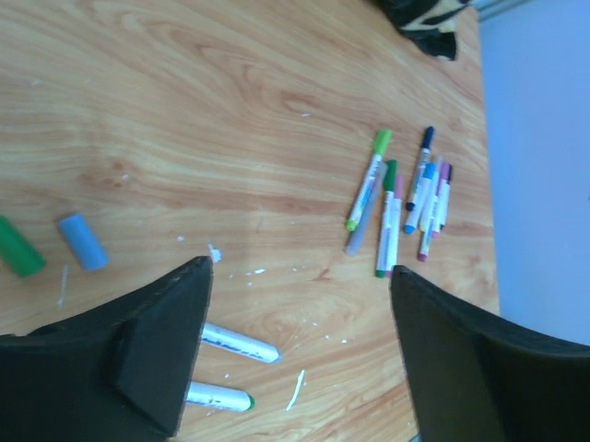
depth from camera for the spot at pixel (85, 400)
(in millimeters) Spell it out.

Sixty-six millimetres.

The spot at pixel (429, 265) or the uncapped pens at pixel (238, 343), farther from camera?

The spot at pixel (429, 265).

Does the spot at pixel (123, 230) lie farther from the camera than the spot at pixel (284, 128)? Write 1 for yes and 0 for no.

0

